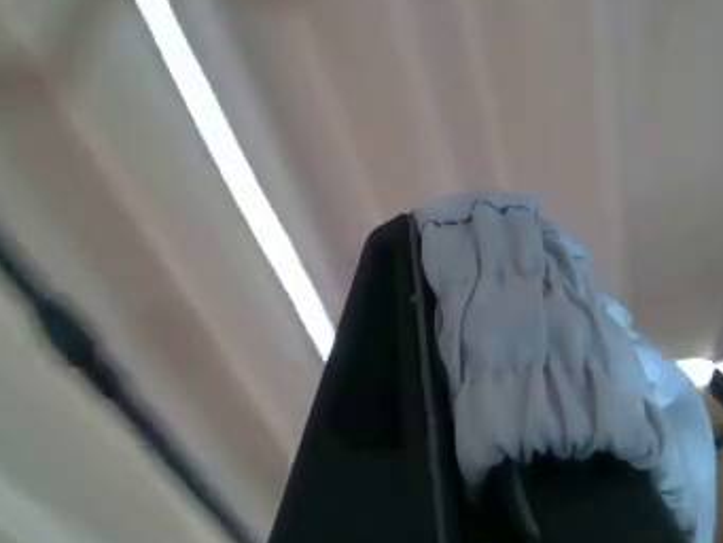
Query: What is the true 3D distance from the spot at (47, 306) to the spot at (297, 344) (millimeters)?
Result: About 373 mm
Query: What is the true 3D distance from the spot at (501, 60) to the spot at (673, 208) (millimeters)?
Result: About 392 mm
Query: What is the true 3D distance from the spot at (446, 130) to the spot at (503, 238) (millimeters)?
Result: About 632 mm
Query: At what distance from the camera does the spot at (446, 130) appear (millimeters)?
Result: About 716 mm
